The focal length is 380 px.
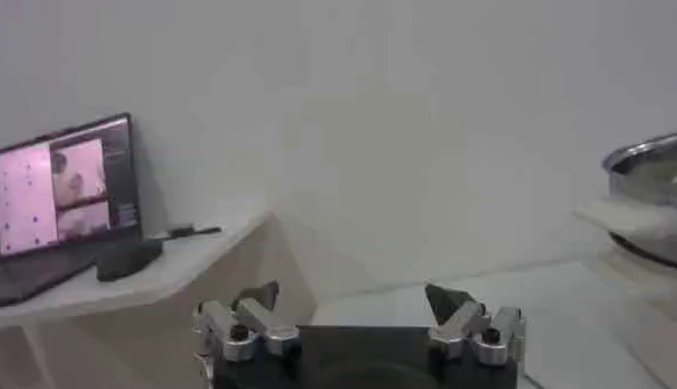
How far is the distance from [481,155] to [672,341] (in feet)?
1.247

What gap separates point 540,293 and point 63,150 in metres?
0.941

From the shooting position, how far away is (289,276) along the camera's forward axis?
0.780 metres

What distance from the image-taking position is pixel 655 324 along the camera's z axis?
1.192 ft

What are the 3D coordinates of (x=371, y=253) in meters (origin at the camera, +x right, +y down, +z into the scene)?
(0.063, 0.114, 0.738)

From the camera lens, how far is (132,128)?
77.5 cm

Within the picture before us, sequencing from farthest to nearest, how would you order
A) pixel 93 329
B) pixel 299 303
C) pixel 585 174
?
1. pixel 93 329
2. pixel 299 303
3. pixel 585 174

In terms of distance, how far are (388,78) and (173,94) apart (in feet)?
1.372

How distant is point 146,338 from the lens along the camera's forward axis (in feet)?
2.868

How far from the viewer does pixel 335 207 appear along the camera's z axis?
732mm

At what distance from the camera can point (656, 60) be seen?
584 millimetres

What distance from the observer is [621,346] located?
44.6cm

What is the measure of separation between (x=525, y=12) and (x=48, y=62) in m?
0.915

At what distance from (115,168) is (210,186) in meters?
0.190

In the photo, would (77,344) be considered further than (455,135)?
Yes

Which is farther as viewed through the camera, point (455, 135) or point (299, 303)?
point (299, 303)

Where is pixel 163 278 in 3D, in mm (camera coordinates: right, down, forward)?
(-213, 102, 461)

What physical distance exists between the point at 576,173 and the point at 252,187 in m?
0.580

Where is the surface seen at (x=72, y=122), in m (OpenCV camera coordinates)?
(-0.562, -0.152, 0.800)

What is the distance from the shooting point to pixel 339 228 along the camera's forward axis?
29.10 inches

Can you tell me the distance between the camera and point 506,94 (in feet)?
2.089

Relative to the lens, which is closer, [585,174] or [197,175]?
[585,174]

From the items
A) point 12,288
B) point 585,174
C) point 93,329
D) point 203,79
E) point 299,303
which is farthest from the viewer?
point 93,329
